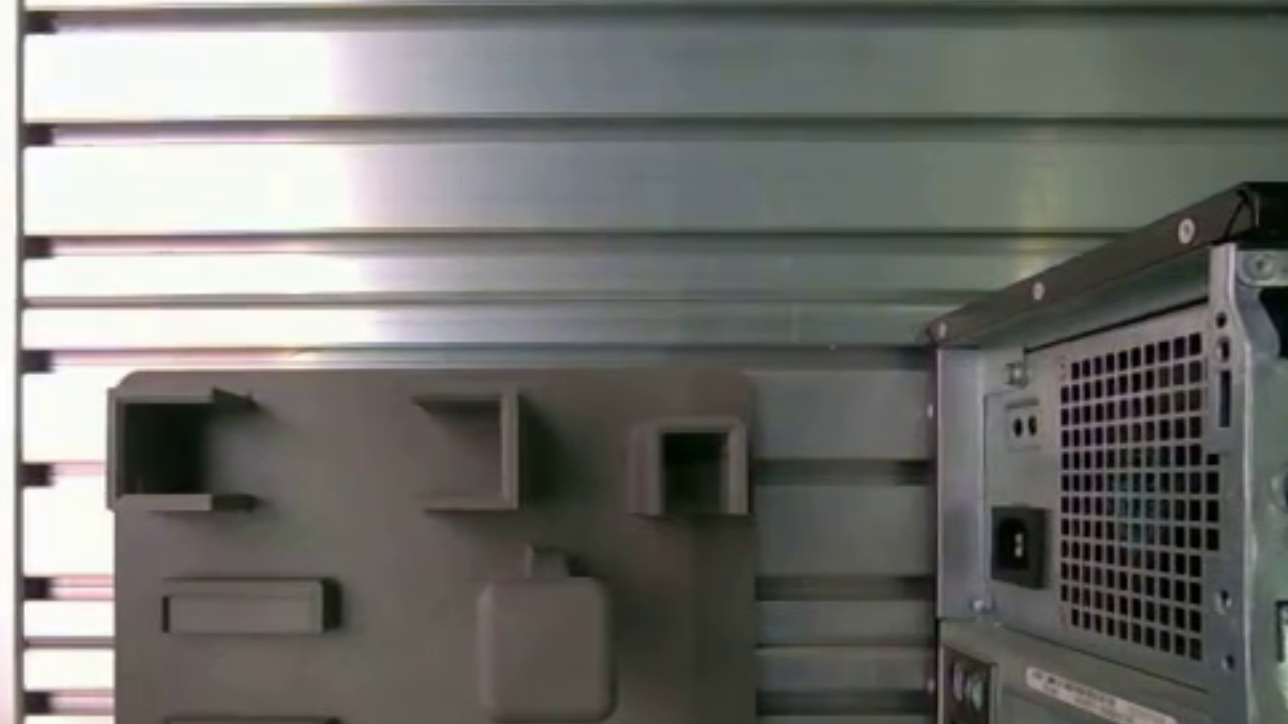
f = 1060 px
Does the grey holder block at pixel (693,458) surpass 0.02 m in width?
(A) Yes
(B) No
A
